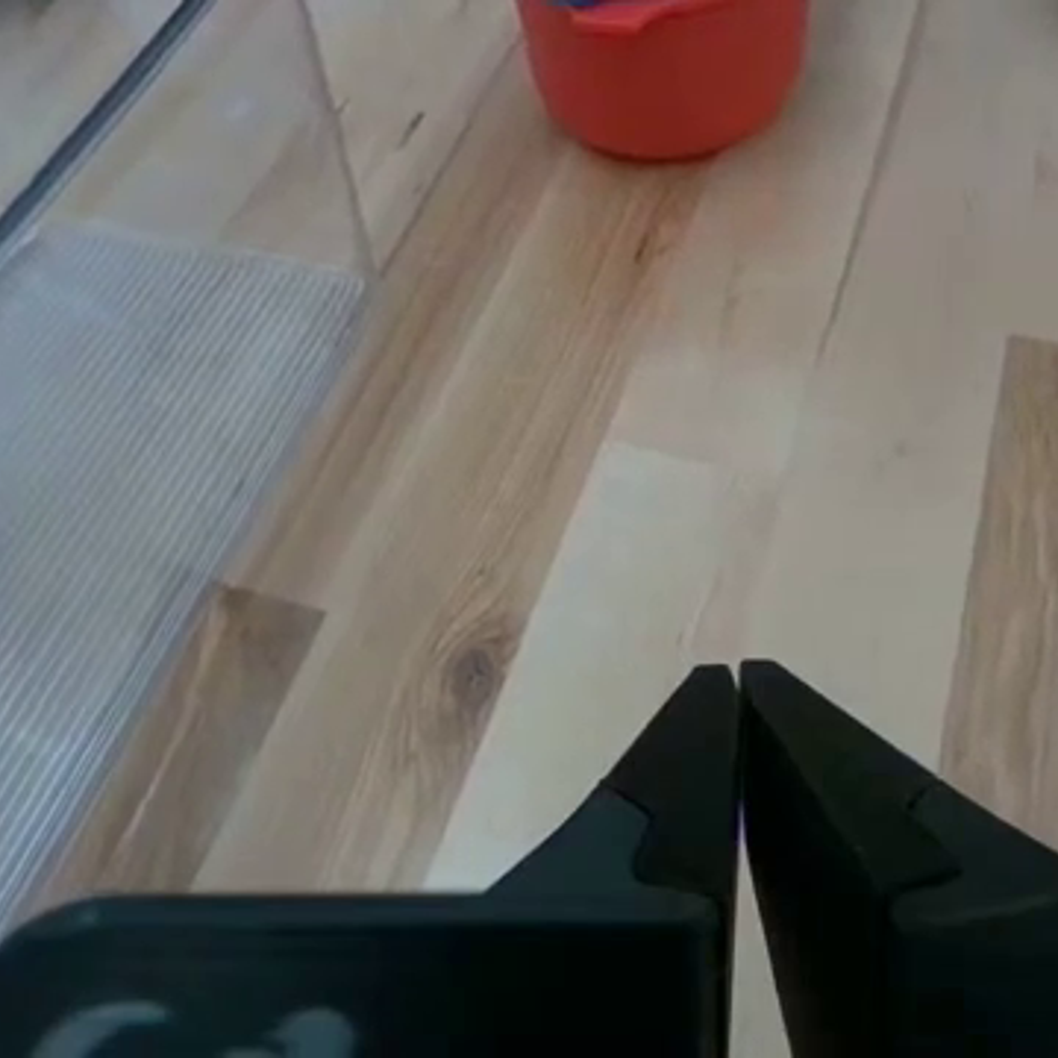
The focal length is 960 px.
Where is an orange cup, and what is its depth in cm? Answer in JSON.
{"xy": [665, 74], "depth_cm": 23.6}
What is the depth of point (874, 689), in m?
0.188
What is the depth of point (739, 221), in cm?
25.6
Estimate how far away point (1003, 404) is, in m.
0.220
